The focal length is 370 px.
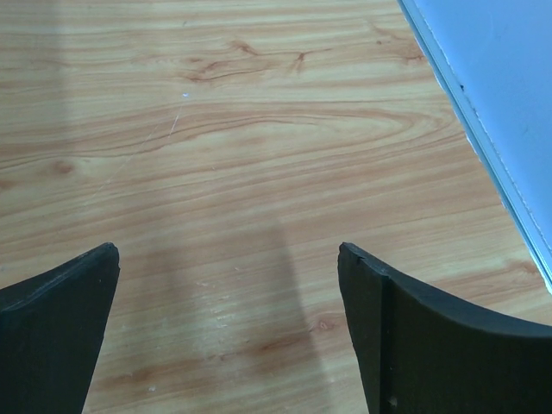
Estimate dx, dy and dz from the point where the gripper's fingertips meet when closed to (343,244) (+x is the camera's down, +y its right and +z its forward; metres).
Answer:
(-0.003, 0.047, 0.008)

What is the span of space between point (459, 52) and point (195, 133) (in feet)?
0.852

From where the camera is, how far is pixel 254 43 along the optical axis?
25.2cm

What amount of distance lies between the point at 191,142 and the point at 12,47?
0.122 meters

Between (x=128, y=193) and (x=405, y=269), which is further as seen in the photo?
(x=405, y=269)

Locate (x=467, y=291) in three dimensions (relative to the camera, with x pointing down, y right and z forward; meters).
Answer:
(0.049, 0.110, 0.223)

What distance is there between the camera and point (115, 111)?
0.677 ft

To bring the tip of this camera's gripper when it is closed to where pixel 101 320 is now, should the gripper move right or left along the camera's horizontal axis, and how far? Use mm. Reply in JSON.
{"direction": "left", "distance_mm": 42}

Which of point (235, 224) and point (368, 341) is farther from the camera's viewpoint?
point (235, 224)

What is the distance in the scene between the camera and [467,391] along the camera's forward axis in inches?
2.66

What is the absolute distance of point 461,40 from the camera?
1.100ft

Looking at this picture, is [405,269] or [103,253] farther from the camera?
[405,269]

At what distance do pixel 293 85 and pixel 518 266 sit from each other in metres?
0.180

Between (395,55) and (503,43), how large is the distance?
0.312 feet

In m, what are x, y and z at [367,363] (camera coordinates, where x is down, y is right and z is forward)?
(0.048, 0.028, 0.118)

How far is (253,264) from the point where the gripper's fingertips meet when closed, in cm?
4.9

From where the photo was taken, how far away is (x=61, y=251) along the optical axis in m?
0.172

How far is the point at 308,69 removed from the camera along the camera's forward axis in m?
0.255

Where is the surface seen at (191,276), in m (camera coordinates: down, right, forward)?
(0.035, -0.043, 0.184)

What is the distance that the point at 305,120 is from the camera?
0.782 feet

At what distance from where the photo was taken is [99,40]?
22.1cm

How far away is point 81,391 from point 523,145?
0.340m

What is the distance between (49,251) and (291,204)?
128 mm

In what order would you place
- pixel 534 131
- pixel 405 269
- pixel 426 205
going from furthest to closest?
pixel 534 131
pixel 426 205
pixel 405 269

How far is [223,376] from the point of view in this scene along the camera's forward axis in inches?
6.75

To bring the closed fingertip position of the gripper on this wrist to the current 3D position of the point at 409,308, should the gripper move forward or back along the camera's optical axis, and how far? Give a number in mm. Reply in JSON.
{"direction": "back", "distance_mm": 60}

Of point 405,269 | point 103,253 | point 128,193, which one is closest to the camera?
point 103,253
